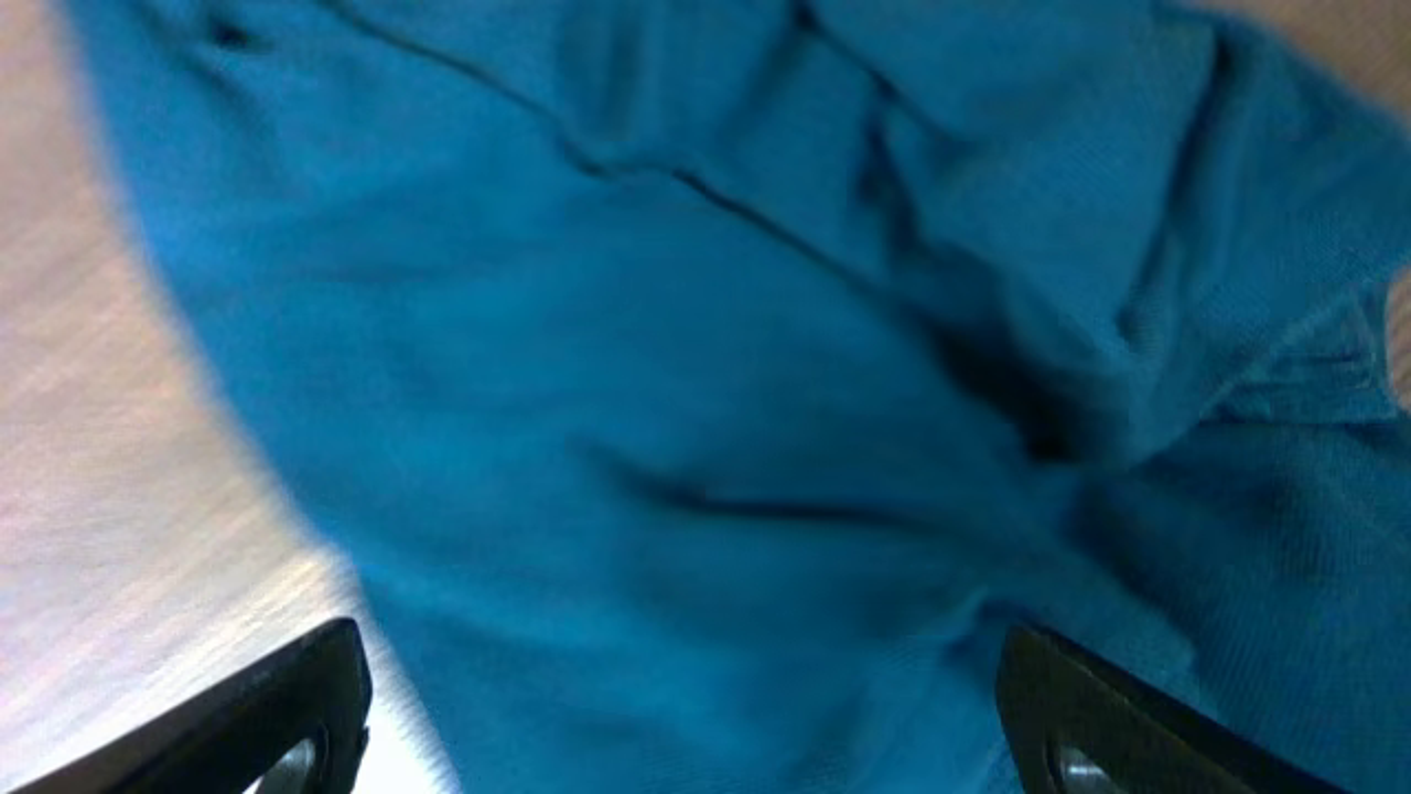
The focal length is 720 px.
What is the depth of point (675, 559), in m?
0.153
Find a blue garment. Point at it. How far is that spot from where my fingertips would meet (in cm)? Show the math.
Where the fingertips would meet: at (697, 657), depth ~ 9.5 cm
Blue garment: at (790, 334), depth ~ 15.8 cm
Forward = object depth - fingertip depth = 15.8 - 9.5 = 6.3 cm
Right of the fingertips ~ 2.0 cm
Down from the fingertips ~ -4.8 cm
Distance = sqrt(forward**2 + right**2 + down**2) = sqrt(6.3**2 + 2.0**2 + (-4.8)**2) = 8.2 cm
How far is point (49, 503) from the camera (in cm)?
19.8
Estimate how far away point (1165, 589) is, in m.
0.140
